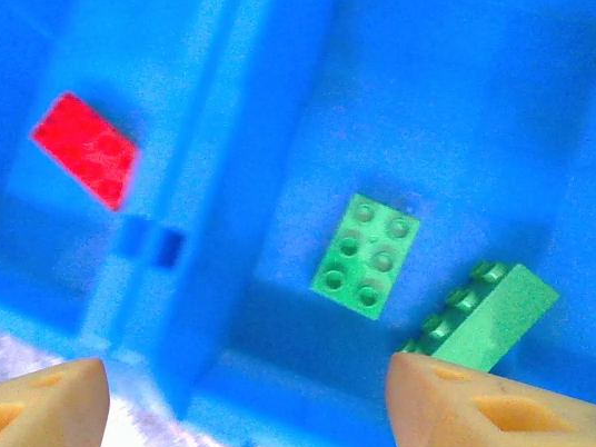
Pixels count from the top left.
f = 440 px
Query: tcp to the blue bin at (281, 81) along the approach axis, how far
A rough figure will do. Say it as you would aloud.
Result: Ninety-five millimetres
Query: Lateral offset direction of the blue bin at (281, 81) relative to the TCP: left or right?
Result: Right
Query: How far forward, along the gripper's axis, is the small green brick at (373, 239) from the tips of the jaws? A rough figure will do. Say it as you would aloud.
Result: Ninety-seven millimetres
